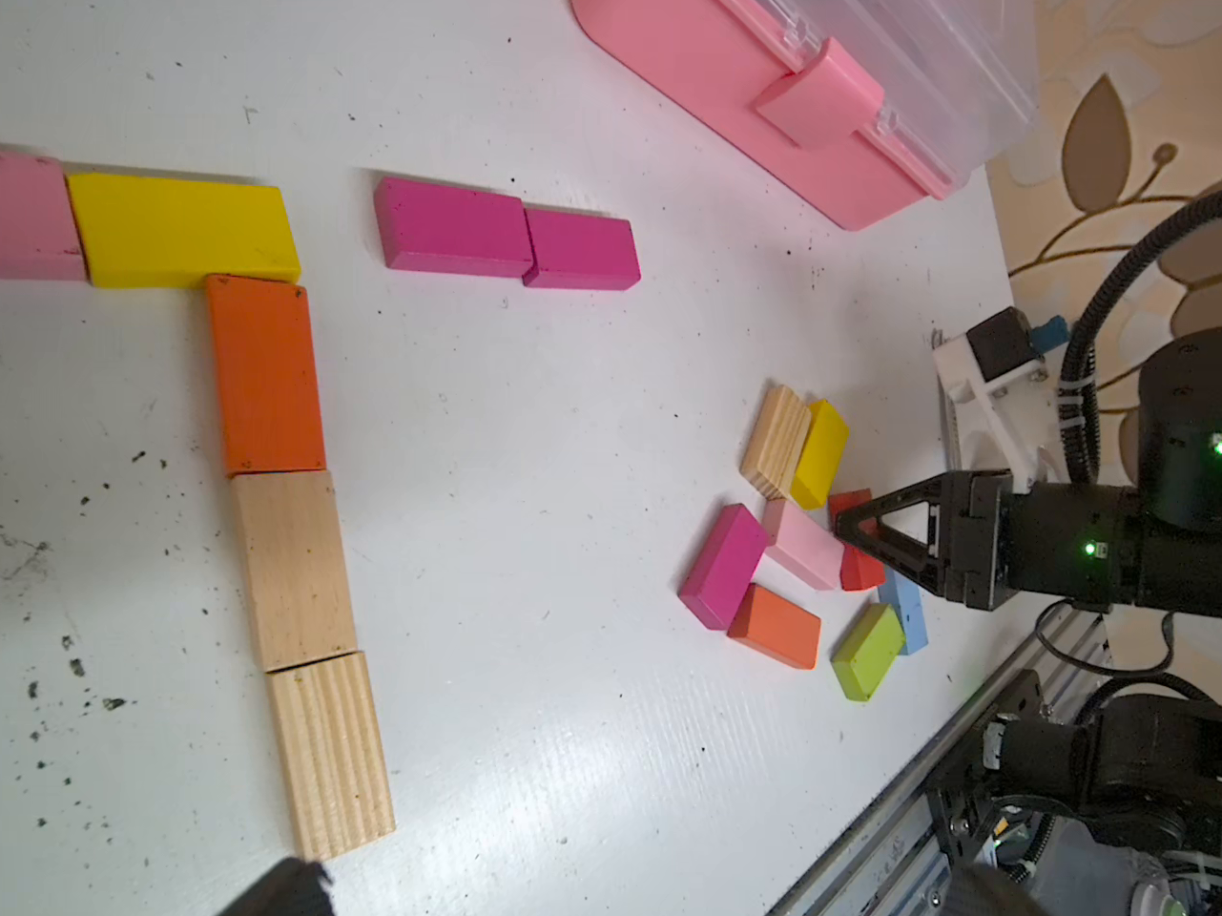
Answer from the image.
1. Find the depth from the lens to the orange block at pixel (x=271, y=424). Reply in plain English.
Looking through the camera, the orange block at pixel (x=271, y=424) is about 21 cm away.
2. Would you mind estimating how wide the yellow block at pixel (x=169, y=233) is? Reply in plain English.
The real-world width of the yellow block at pixel (x=169, y=233) is close to 3 cm.
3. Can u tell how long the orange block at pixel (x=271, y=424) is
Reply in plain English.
At its longest, the orange block at pixel (x=271, y=424) measures roughly 6 cm.
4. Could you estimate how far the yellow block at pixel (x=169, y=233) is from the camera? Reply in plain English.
The distance between the lens and the yellow block at pixel (x=169, y=233) is 20 cm.
